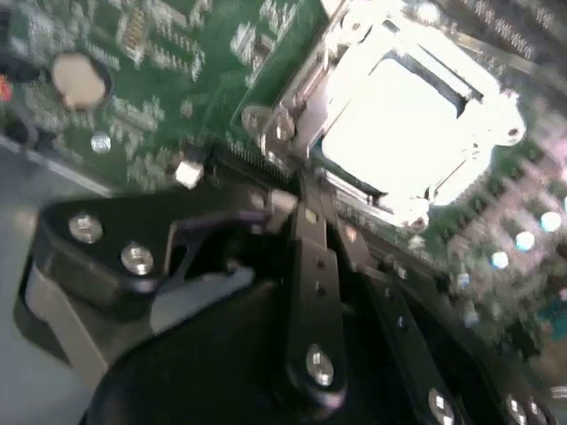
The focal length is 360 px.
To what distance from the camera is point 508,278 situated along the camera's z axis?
0.194m

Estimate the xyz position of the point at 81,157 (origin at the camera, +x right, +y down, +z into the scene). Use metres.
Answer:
(-0.093, -0.026, 0.163)

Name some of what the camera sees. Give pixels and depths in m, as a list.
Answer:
- round silver battery (80, 77): 0.138 m
- silvery cpu cover (488, 99): 0.141 m

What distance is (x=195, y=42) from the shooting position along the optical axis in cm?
13.5

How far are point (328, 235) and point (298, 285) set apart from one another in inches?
1.74

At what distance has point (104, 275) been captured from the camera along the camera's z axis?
64 millimetres

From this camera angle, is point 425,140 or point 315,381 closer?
point 315,381

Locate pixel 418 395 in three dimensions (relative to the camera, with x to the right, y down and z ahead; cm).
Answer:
(2.5, 3.4, 6.5)

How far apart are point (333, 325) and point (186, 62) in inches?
4.56

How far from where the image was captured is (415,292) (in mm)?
108

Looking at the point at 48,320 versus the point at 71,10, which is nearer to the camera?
the point at 48,320

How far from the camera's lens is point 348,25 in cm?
12.5

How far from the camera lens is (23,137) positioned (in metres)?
0.151

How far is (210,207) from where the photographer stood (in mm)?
96

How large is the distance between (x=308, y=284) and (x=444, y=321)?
0.148 feet

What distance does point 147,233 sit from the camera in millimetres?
77

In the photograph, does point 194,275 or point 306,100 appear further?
point 306,100

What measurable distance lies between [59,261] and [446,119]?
0.451 ft
